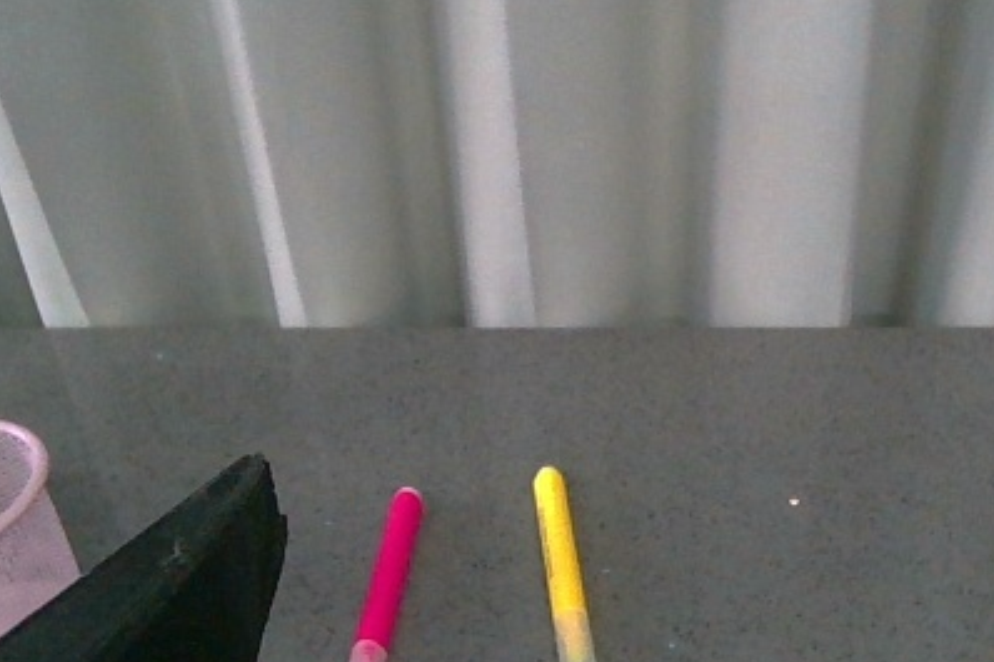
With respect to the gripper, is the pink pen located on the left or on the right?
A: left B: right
A
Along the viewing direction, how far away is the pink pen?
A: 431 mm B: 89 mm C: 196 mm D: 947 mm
A
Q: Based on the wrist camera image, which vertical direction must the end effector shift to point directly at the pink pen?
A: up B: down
B
